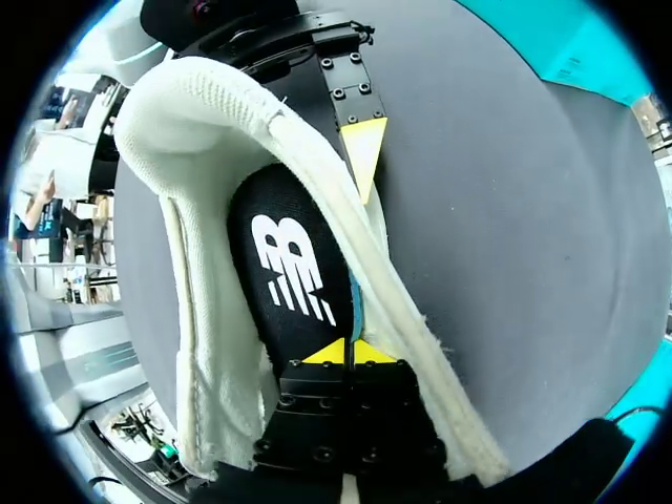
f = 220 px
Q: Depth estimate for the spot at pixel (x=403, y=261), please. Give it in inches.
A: 5.0 in.
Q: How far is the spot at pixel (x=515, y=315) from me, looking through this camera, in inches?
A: 4.4 in.
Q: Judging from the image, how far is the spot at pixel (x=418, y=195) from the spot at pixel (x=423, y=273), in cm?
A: 4.6 cm.
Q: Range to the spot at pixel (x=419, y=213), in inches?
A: 4.9 in.
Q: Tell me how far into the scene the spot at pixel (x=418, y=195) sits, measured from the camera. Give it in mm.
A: 124 mm.
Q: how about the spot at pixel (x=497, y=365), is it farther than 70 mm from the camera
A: Yes.
